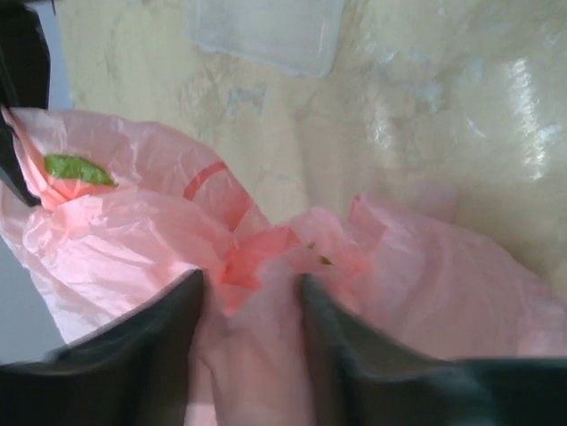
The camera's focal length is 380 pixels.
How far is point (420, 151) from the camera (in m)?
0.273
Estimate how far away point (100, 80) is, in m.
0.590
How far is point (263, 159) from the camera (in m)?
0.377
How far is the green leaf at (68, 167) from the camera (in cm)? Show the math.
Real size ≈ 2.9 cm
Edges: (44, 163), (107, 174)
Size in the image = √((107 − 44)² + (174 − 163)²) = 64 px
Distance from the camera = focal length × real size / size in the image = 380 × 2.9 / 64 = 17.2 cm
